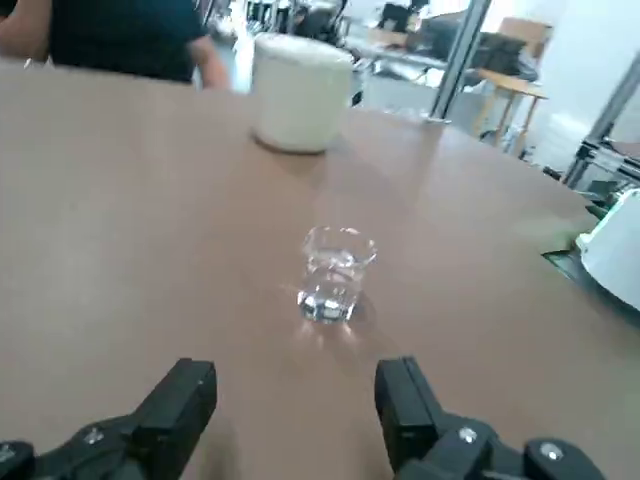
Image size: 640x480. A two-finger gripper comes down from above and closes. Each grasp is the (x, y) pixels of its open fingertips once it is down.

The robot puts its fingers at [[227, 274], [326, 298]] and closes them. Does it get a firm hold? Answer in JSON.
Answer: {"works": false, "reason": "finger_hits_object"}

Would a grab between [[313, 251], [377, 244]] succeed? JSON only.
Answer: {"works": false, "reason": "finger_hits_object"}

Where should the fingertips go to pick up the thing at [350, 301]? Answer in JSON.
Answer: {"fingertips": [[286, 263], [377, 290]]}

